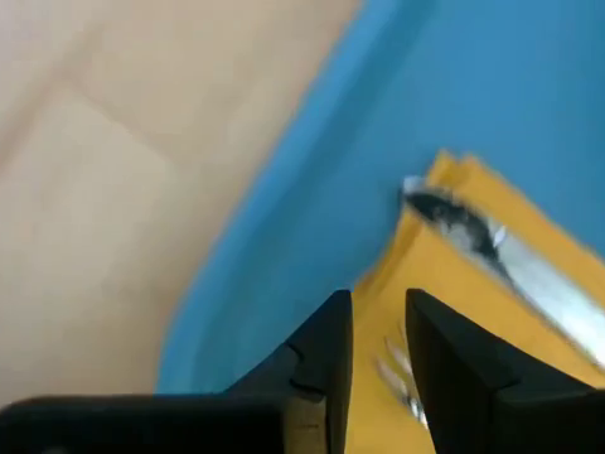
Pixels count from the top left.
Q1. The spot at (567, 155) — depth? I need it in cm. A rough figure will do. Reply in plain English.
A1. In this image, the depth of the spot at (567, 155) is roughly 14 centimetres.

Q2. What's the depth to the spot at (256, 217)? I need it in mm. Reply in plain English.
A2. The estimated depth of the spot at (256, 217) from the camera is 127 millimetres.

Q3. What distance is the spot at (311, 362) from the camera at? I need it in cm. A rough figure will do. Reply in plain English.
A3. The camera is separated from the spot at (311, 362) by 7 centimetres.

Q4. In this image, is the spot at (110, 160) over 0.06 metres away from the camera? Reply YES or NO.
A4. YES

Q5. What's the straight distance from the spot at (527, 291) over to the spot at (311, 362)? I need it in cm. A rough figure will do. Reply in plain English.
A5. The segment joining the spot at (527, 291) and the spot at (311, 362) has a length of 10 centimetres.

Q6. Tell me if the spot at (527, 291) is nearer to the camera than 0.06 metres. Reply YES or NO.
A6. NO

